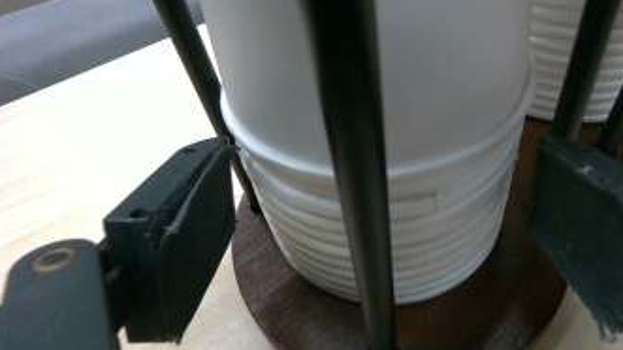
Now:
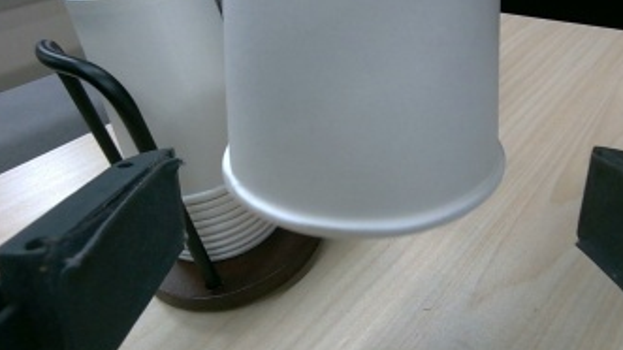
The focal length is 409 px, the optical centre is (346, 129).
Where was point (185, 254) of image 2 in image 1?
[333, 287]
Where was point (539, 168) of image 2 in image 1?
out of view
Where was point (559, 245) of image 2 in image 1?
out of view
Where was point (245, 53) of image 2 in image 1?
moved
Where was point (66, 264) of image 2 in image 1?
on the gripper
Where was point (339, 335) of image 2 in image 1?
out of view
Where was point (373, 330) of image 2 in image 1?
out of view
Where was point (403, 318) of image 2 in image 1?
out of view
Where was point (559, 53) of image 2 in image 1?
out of view
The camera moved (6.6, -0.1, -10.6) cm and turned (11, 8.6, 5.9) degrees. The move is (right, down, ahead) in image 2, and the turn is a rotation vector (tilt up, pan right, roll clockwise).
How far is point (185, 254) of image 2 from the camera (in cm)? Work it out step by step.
Same point in image 1: (333, 287)
Lens distortion: small
With the camera's turn undone = (333, 287) rotated by (-11, -8.6, -5.9) degrees = (289, 393)
Disparity in y = 393 - 254 = 139 px
Pixels from centre = 393 - 129 = 264 px
Depth = (focal length · move down - pixels from centre · move ahead) / disparity = (409 · (-0.1) - 264 · (-10.6)) / 139 = (-40.9 - (-2798.4)) / 139 = 2757.5 / 139 = 19.8 cm
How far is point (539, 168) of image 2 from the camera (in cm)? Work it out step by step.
Same point in image 1: out of view, so can't triangulate
Depth ≈ 25.0 cm
